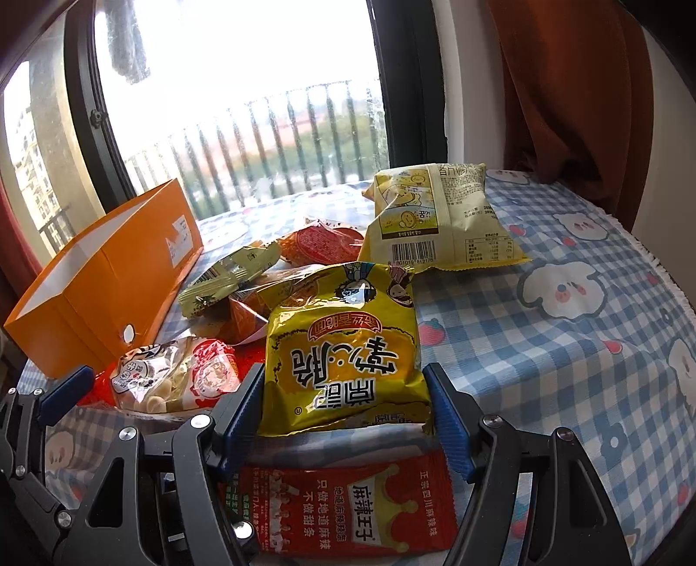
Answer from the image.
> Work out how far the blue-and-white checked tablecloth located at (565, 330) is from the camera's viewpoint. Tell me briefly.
Its depth is about 0.151 meters.
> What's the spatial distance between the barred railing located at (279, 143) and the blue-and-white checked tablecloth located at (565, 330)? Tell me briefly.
I get 2.045 meters.
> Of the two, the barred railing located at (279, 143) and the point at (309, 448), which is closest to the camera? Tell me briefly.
The point at (309, 448) is the nearer one.
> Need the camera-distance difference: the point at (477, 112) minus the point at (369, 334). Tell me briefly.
Roughly 0.263 meters farther from the camera.
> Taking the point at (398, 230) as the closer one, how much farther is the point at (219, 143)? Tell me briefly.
By about 1.388 meters.
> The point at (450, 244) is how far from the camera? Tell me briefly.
Approximately 0.202 meters.
